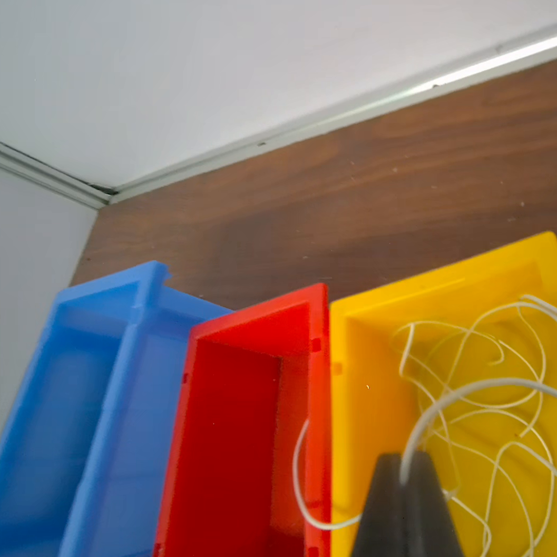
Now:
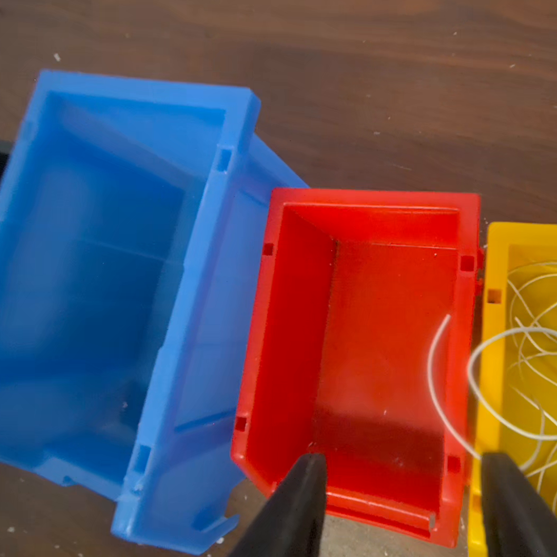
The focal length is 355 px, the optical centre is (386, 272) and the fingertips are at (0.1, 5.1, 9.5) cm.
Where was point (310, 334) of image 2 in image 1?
[248, 451]
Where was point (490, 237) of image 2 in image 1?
[331, 315]
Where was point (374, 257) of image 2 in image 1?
[301, 363]
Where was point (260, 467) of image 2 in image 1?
out of view
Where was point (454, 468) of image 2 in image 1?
out of view
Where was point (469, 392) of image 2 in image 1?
[328, 473]
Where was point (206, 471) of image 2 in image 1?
out of view
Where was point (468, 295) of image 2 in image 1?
[318, 374]
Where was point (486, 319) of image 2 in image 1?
[334, 391]
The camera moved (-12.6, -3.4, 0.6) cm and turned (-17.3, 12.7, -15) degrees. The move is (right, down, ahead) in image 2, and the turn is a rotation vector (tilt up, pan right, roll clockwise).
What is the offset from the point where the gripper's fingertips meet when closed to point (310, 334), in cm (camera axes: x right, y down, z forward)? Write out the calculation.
In image 1: (248, 451)
Lens distortion: small
Corrected for the turn = (248, 451) rotated by (17.3, -12.7, 15) degrees = (134, 294)
Disparity in x = 134 - 310 = -176 px
Pixels from centre = 134 - 386 = -252 px
Depth = (focal length × move right - pixels from centre × move ahead) / disparity = (355 × (-12.6) - (-252) × 0.6) / (-176) = (-4473 - (-151.2)) / (-176) = -4321.8 / (-176) = 24.6 cm
Right of the camera ≈ -5.3 cm
Down from the camera ≈ 4.0 cm
Offset = (right, down, depth) - fingertips = (-5.3, 4.0, 24.6) - (0.1, 5.1, 9.5) = (-5.4, -1.1, 15.1) cm
Between the fingers? no
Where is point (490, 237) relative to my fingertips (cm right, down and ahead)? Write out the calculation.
In image 1: (331, 315)
Lens distortion: small
Corrected for the turn = (331, 315) rotated by (17.3, -12.7, 15) degrees = (249, 179)
Disparity in x = 249 - 490 = -241 px
Pixels from centre = 249 - 386 = -137 px
Depth = (focal length × move right - pixels from centre × move ahead) / disparity = (355 × (-12.6) - (-137) × 0.6) / (-241) = (-4473 - (-82.2)) / (-241) = -4390.8 / (-241) = 18.2 cm
Right of the camera = (x - centre x) × depth / focal length = (490 - 386) × 18.2 / 355 = 5.3 cm
Down from the camera = (y - centre y) × depth / focal length = (237 - 272) × 18.2 / 355 = -1.8 cm
Offset = (right, down, depth) - fingertips = (5.3, -1.8, 18.2) - (0.1, 5.1, 9.5) = (5.2, -6.9, 8.7) cm
Between the fingers? no
